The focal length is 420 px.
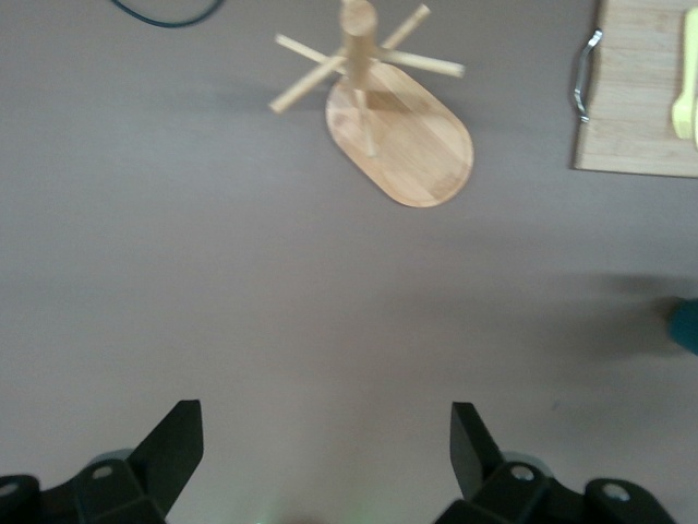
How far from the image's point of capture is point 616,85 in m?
0.553

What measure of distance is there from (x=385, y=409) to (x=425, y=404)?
0.063 metres

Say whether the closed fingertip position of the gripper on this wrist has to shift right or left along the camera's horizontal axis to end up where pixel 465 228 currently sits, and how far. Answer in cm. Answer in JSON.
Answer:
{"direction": "right", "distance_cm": 17.2}

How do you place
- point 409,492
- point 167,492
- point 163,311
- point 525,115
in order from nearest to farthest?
point 167,492 → point 525,115 → point 163,311 → point 409,492

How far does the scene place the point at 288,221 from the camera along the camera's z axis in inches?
23.78

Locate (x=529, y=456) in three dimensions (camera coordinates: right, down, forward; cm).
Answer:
(28.3, 30.4, 67.1)

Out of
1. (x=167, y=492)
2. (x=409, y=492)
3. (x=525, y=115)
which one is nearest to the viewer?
(x=167, y=492)

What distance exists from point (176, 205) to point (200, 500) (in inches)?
18.85

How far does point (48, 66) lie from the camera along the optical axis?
566 mm

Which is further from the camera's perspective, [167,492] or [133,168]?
[133,168]

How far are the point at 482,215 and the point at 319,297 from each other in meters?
0.264

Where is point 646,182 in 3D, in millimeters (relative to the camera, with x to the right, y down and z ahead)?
(415, -118, 592)

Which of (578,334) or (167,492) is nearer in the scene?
(167,492)

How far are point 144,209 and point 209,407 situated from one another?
1.039 ft

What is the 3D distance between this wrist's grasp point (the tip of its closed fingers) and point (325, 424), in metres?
0.532

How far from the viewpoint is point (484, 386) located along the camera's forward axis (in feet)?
2.132

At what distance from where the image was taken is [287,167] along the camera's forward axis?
0.590 m

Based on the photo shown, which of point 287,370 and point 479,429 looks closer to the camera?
point 479,429

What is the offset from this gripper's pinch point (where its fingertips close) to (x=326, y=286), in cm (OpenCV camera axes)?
(-2.8, -3.3, 45.7)

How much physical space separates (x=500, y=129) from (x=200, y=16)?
1.410 ft

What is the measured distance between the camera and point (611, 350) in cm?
63.8

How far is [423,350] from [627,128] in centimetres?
41.6

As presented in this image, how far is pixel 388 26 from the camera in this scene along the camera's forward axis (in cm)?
55.6

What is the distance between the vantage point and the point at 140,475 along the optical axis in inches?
4.43

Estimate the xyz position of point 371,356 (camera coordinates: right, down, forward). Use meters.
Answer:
(0.029, 0.136, 0.641)

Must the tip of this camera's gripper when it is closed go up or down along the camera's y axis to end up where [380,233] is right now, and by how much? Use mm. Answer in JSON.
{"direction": "up", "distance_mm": 110}

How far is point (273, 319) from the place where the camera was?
0.631 meters
